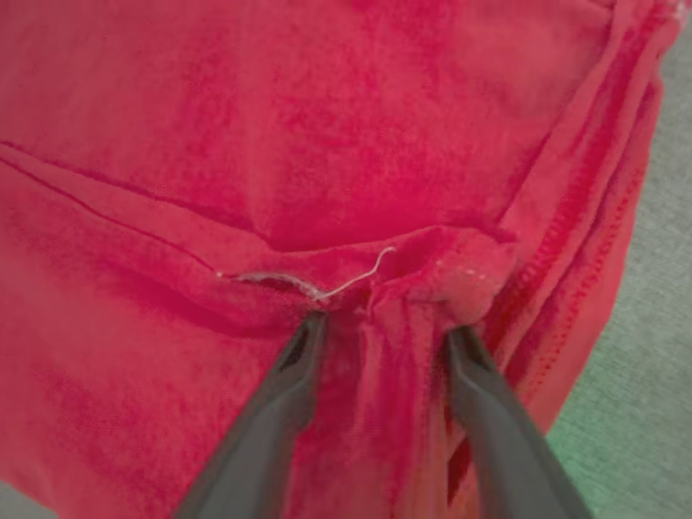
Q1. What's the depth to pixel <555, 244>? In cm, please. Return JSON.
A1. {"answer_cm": 9.3}

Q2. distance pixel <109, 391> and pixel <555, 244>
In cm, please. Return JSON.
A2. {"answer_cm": 13.8}

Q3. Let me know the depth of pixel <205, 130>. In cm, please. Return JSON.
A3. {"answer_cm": 11.8}

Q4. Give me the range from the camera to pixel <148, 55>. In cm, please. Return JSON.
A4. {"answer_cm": 12.3}

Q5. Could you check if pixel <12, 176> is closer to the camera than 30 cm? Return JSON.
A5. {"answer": true}

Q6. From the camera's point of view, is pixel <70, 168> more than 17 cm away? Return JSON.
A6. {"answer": false}

